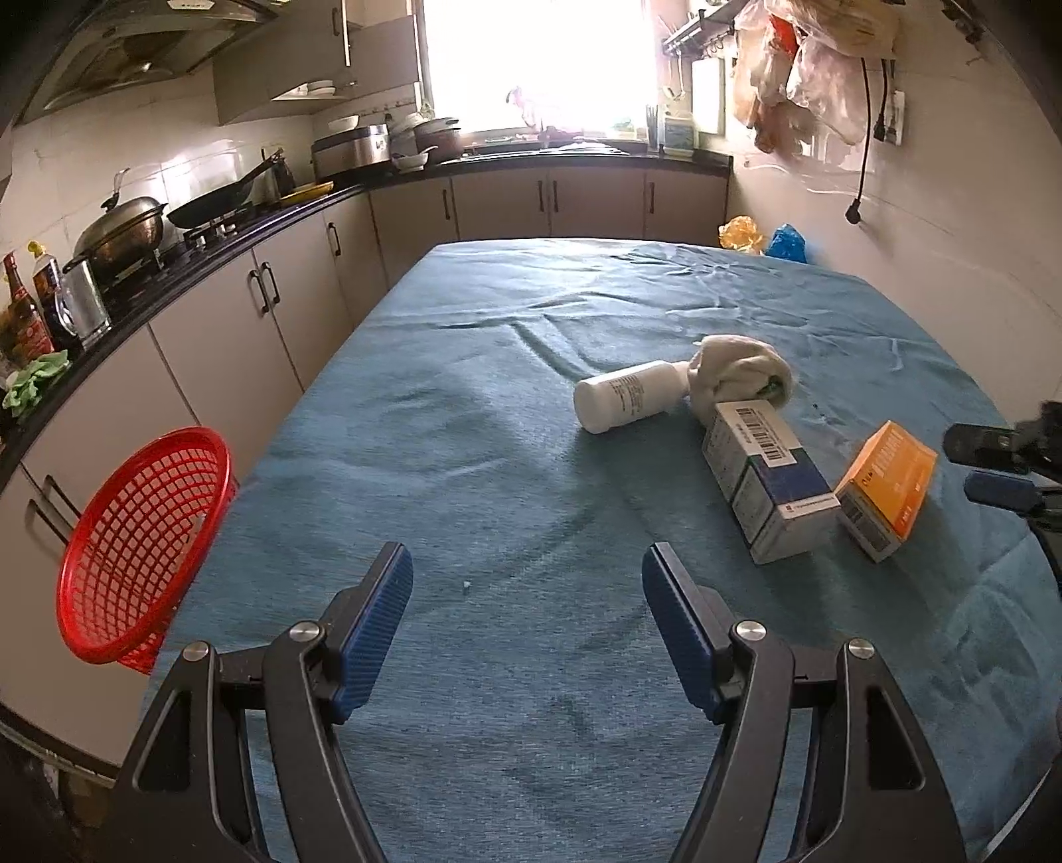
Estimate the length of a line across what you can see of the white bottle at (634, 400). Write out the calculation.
Real span ≈ 2.9 cm
Opposite edges: (625, 368), (640, 419)
Span in the image = sqrt((640 - 625)^2 + (419 - 368)^2) = 53 px
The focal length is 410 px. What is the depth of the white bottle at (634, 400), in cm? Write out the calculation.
Distance = focal length * real span / span in the image = 410 * 2.9 / 53 = 22.4 cm
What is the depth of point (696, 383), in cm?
20.5
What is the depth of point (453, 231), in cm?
146.1
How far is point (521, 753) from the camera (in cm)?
10.9
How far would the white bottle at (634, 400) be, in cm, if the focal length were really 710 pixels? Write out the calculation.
Distance = focal length * real span / span in the image = 710 * 2.9 / 53 = 38.8 cm
